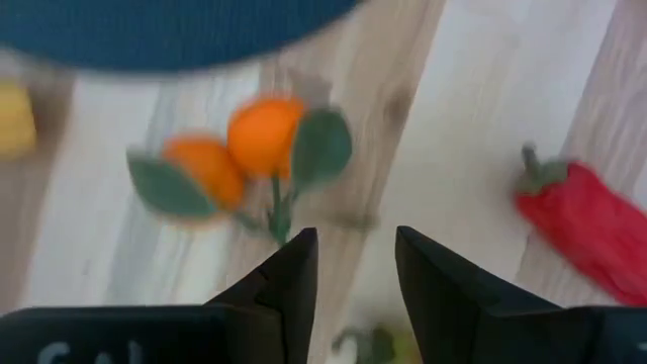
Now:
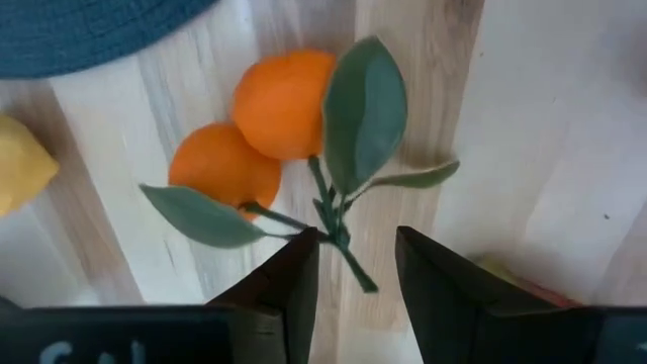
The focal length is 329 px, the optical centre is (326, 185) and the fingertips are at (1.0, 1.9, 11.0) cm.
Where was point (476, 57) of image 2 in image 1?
[401, 148]
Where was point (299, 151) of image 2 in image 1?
[268, 166]
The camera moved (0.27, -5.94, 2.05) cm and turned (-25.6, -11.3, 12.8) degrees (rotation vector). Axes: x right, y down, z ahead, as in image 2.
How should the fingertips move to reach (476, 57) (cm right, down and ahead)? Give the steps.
In image 1: (401, 148)
Lens distortion: small
Without the rotation = (401, 148) rotated by (25.6, 11.3, -12.8) degrees = (464, -60)
Parallax in y = -60 − 57 = -117 px
Pixels from centre = -60 − 185 = -245 px
Depth = (focal length × move down − pixels from centre × move ahead) / parallax = (329 × (-5.94) − (-245) × 2.05) / (-117) = (-1954.26 − (-502.25)) / (-117) = -1452.01 / (-117) = 12.4 cm
Right of the camera = (x − centre x) × depth / focal length = (476 − 326) × 12.4 / 329 = 5.7 cm
Down from the camera = (y − centre y) × depth / focal length = (57 − 185) × 12.4 / 329 = -4.8 cm
From the fingertips = (right, down, depth) − fingertips = (5.7, -4.8, 12.4) − (1.0, 1.9, 11.0) = (4.7, -6.7, 1.4) cm
Between the fingers? no
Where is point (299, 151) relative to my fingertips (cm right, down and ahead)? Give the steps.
In image 1: (268, 166)
Lens distortion: small
Without the rotation = (268, 166) rotated by (25.6, 11.3, -12.8) degrees = (310, 14)
Parallax in y = 14 − 151 = -137 px
Pixels from centre = 14 − 185 = -171 px
Depth = (focal length × move down − pixels from centre × move ahead) / parallax = (329 × (-5.94) − (-171) × 2.05) / (-137) = (-1954.26 − (-350.55)) / (-137) = -1603.71 / (-137) = 11.7 cm
Right of the camera = (x − centre x) × depth / focal length = (299 − 326) × 11.7 / 329 = -1.0 cm
Down from the camera = (y − centre y) × depth / focal length = (151 − 185) × 11.7 / 329 = -1.2 cm
From the fingertips = (right, down, depth) − fingertips = (-1.0, -1.2, 11.7) − (1.0, 1.9, 11.0) = (-2.0, -3.1, 0.7) cm
Between the fingers? no
